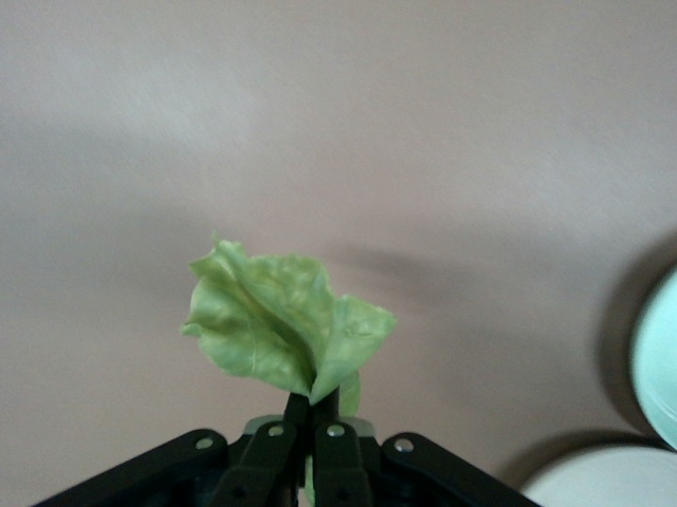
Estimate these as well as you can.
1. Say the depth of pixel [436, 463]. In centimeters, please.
10.2 cm
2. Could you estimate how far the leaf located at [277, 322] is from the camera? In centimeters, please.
13.6 cm
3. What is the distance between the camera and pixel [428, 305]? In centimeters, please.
31.5 cm
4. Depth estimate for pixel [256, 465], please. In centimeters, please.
9.6 cm
